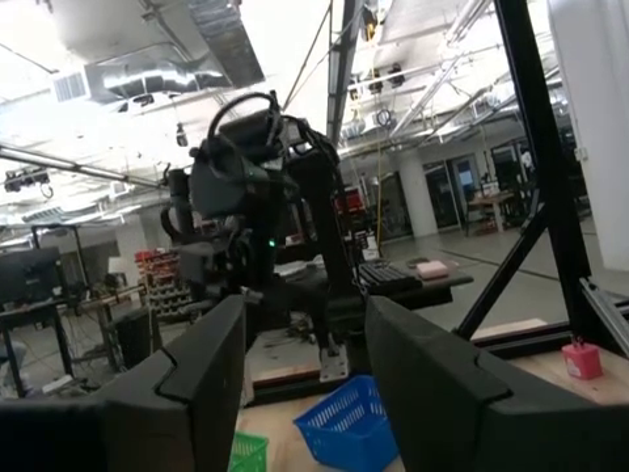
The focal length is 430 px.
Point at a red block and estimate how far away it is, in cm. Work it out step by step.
Location: (581, 353)
Opposite edges: (578, 343), (587, 380)
Apparent size = sqrt((587 - 578)**2 + (380 - 343)**2) = 38 px
Real size ~ 5.0 cm
Depth = focal length * real size / apparent size = 430 * 5.0 / 38 = 56.6 cm
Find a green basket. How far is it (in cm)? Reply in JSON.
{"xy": [248, 451], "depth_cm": 51.0}
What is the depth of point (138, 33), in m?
3.00
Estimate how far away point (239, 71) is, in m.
3.40
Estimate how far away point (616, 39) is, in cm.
279.7
